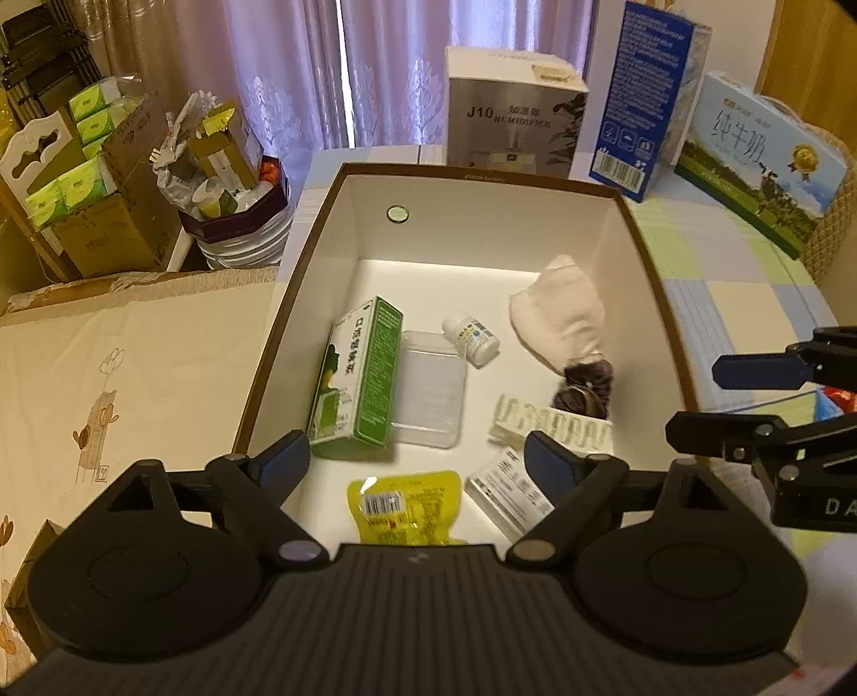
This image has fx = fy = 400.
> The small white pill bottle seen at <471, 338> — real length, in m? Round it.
Probably 0.05 meters.
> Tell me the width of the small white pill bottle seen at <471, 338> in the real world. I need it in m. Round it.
0.03 meters or so.
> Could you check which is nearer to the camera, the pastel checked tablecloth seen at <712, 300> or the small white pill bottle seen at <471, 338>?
That's the small white pill bottle.
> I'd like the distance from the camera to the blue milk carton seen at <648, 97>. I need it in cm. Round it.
Maybe 37 centimeters.
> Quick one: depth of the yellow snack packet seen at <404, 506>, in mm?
Somewhere near 252 millimeters.
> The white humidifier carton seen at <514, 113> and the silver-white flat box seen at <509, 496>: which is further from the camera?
It's the white humidifier carton.
